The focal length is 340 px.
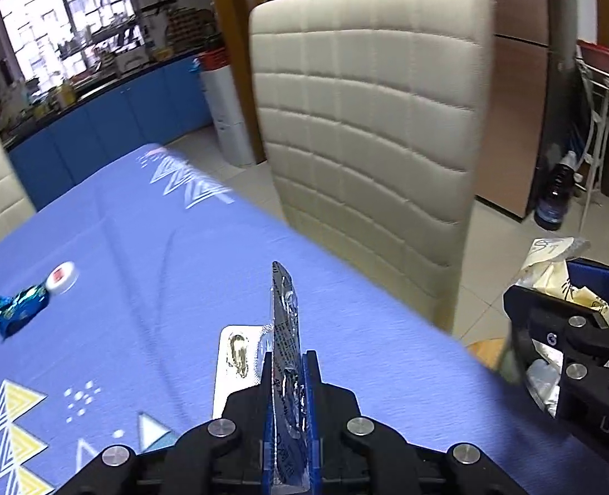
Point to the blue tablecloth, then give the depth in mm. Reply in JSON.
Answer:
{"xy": [134, 242], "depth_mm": 324}

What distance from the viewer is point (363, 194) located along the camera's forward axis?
461 mm

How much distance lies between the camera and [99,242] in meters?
0.340

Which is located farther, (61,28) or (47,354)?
(61,28)

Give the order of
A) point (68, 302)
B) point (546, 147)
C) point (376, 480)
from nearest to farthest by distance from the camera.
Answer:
point (376, 480)
point (68, 302)
point (546, 147)

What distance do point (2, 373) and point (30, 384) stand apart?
5.9 cm

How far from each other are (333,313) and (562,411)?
163 mm

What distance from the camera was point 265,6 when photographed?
0.436m

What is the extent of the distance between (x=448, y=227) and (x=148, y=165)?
0.434 meters

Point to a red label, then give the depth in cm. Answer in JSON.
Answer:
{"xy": [59, 277], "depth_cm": 29.0}

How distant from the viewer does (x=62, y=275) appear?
29.1 cm

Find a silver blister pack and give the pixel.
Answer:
[286,308]

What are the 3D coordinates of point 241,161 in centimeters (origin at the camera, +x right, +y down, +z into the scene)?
(-40.3, -56.2, 214.6)

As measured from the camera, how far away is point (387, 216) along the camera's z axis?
17.22 inches

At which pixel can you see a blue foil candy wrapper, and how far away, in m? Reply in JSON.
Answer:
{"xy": [13, 305], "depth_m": 0.247}

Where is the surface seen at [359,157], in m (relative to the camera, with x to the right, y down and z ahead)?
(0.072, -0.118, 0.434)

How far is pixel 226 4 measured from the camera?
1502 mm

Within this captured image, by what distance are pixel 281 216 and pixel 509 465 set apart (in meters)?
1.540

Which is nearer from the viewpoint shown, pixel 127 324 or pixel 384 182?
pixel 127 324

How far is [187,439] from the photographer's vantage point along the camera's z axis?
0.220 feet

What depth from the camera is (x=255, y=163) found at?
2.154 m
